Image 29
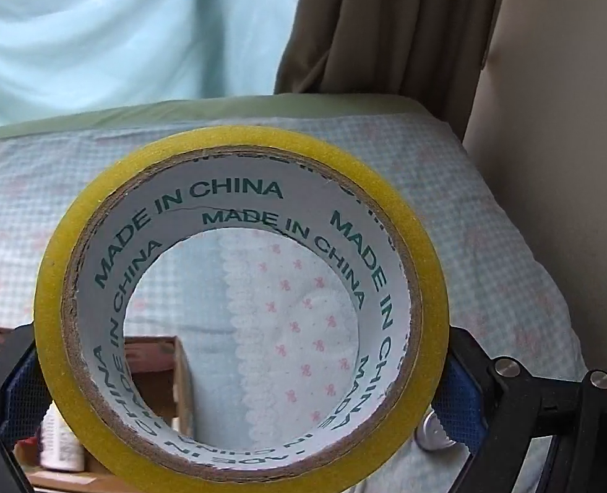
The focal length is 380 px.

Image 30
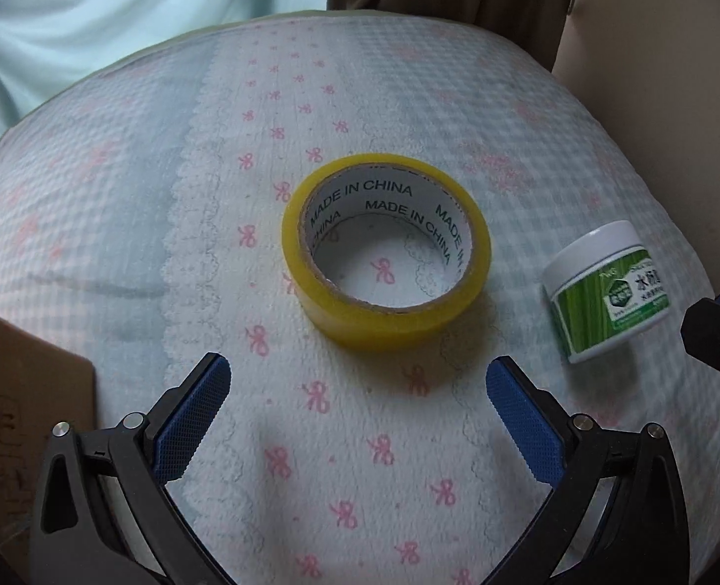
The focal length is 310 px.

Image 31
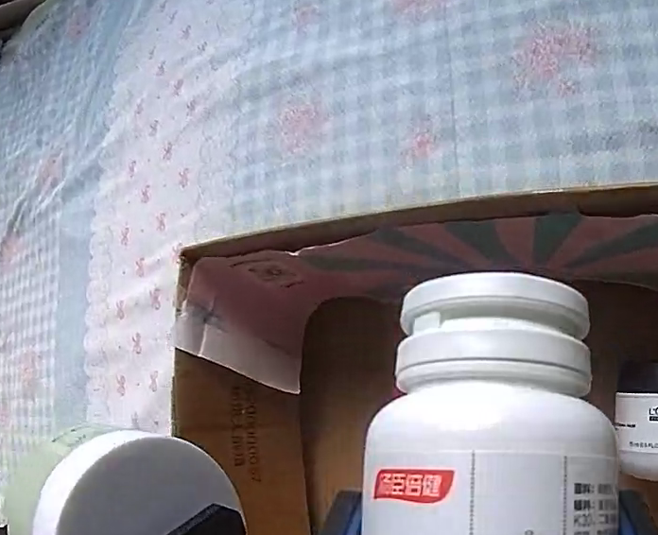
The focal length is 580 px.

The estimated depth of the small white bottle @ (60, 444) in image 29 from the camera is 306 mm.
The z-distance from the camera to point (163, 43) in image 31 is 493 mm.
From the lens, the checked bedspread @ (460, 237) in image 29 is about 616 mm away.
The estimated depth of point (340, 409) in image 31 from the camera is 305 mm.
